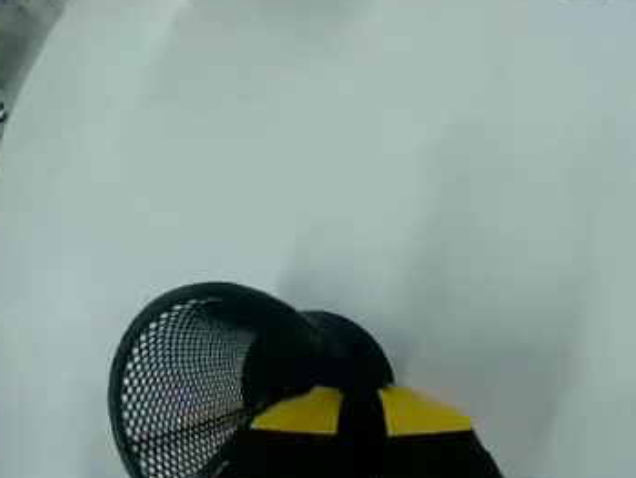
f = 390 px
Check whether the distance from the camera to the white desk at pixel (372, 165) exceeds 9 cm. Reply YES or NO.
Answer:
YES
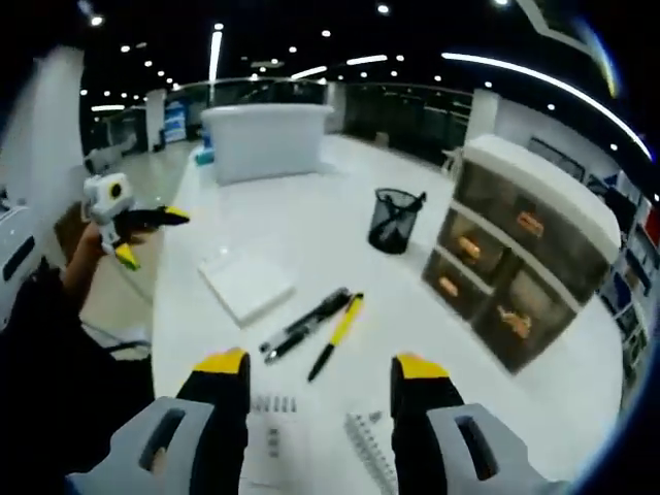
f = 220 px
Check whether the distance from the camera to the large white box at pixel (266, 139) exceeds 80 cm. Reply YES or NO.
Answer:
NO
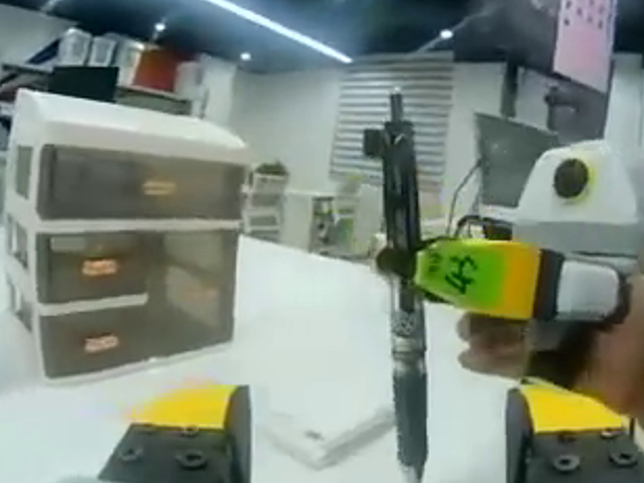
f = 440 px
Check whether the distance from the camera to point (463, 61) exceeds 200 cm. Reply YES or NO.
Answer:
YES
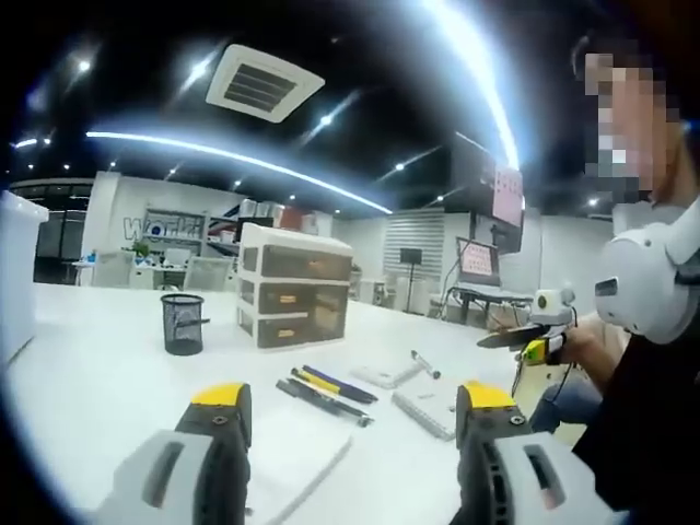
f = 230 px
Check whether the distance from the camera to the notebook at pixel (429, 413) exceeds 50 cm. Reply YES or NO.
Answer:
NO
